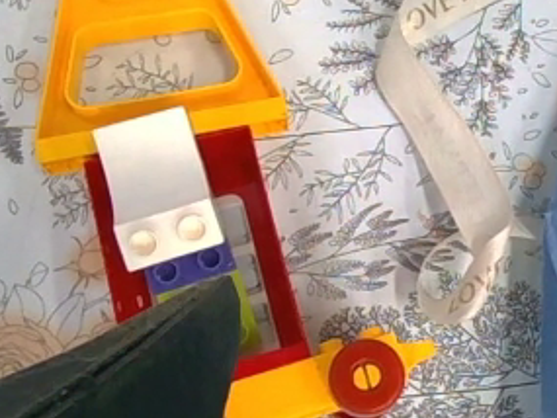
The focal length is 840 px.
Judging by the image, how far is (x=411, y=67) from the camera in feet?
1.20

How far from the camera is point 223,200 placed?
367mm

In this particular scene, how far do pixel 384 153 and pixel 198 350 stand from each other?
0.25 metres

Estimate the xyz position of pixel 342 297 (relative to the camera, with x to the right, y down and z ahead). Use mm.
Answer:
(28, 38, 362)

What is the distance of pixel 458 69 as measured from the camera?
0.38 m

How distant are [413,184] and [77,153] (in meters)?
0.14

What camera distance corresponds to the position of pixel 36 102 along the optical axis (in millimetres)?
379

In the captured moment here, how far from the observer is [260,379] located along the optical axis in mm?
312

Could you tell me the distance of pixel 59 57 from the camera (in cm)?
35.6

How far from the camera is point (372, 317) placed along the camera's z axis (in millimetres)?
361

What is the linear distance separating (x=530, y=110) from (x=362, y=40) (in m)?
0.08

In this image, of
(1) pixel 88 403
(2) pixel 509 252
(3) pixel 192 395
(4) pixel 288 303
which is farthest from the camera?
(2) pixel 509 252

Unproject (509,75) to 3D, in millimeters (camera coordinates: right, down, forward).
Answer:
(107, -63, 380)

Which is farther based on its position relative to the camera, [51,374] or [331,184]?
[331,184]

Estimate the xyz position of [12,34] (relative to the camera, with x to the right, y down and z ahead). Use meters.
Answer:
(-0.107, -0.073, 0.384)

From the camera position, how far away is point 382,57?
0.37 meters

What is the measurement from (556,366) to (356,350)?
93 mm

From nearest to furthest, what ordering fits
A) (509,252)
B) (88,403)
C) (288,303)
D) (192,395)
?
1. (88,403)
2. (192,395)
3. (288,303)
4. (509,252)

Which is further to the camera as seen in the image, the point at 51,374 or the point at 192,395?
the point at 192,395

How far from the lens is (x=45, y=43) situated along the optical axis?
15.10 inches

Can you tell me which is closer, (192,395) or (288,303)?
(192,395)

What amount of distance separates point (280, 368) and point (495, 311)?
0.345 ft

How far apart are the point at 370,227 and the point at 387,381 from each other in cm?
8.8
